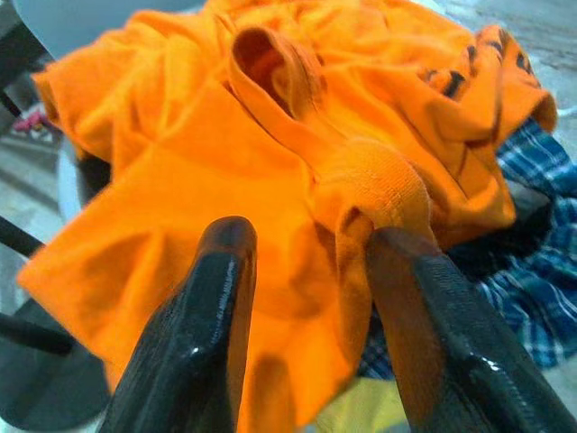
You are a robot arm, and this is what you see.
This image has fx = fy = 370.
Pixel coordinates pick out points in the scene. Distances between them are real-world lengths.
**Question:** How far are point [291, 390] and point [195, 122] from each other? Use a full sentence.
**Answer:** The vector from point [291, 390] to point [195, 122] has a length of 11.6 centimetres.

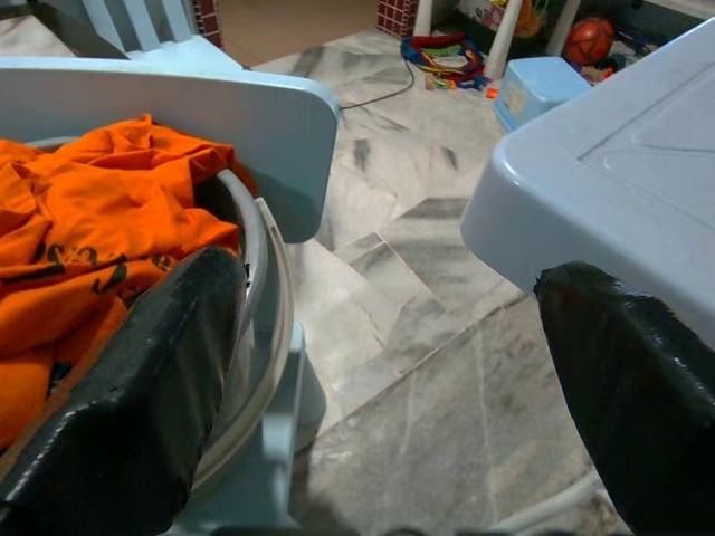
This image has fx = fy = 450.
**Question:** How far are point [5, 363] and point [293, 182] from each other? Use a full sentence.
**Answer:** The vector from point [5, 363] to point [293, 182] has a length of 31.2 centimetres.

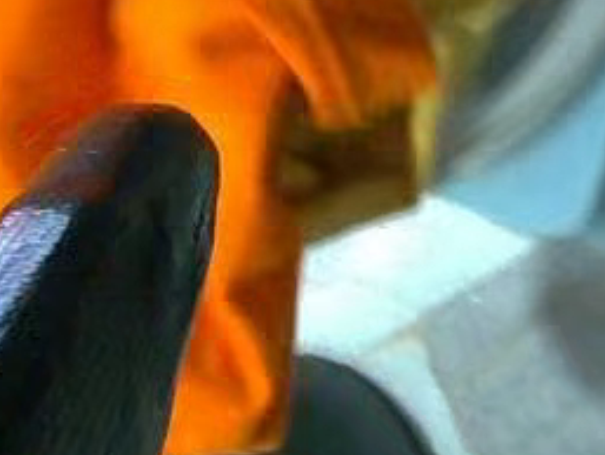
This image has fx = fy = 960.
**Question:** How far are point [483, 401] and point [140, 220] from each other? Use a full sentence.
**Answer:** The vector from point [483, 401] to point [140, 220] has a length of 74.0 centimetres.

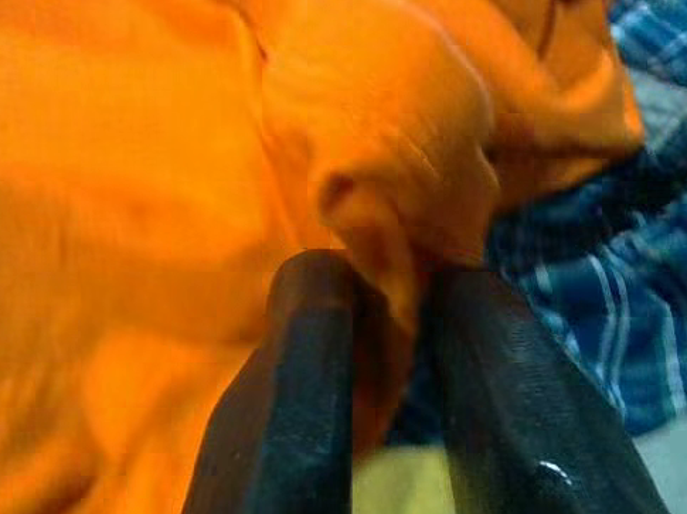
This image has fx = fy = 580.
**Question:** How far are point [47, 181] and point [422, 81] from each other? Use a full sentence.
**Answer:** The vector from point [47, 181] to point [422, 81] has a length of 7.5 centimetres.

